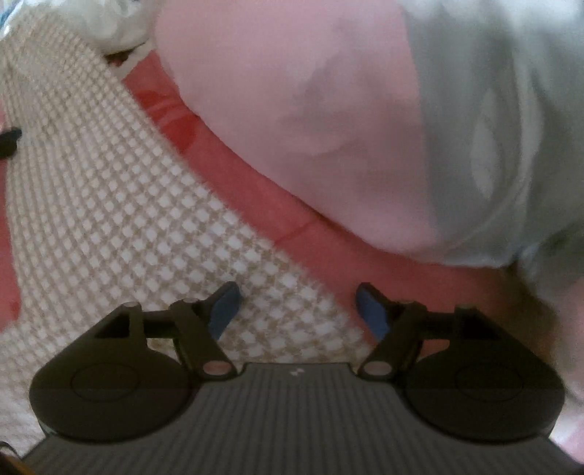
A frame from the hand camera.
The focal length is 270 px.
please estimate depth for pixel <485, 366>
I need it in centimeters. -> ~5.1cm
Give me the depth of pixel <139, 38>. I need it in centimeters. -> ~18.7cm
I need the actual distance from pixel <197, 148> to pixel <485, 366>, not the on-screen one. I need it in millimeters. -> ~164mm
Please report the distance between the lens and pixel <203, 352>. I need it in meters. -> ~0.064m
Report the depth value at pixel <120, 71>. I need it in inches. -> ~6.7in
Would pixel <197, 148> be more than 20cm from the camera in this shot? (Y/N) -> N
